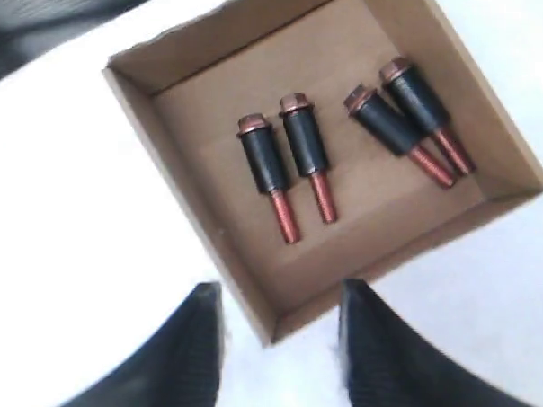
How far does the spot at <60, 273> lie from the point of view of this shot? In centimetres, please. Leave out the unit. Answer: 23.9
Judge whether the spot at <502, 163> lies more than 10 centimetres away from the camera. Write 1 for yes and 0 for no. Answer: 1
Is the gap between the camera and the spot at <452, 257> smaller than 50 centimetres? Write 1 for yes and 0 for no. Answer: 1
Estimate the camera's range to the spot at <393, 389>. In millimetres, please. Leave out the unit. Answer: 72
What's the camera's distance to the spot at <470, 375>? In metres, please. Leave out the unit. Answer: 0.073
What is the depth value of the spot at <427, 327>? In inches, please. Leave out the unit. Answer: 9.3
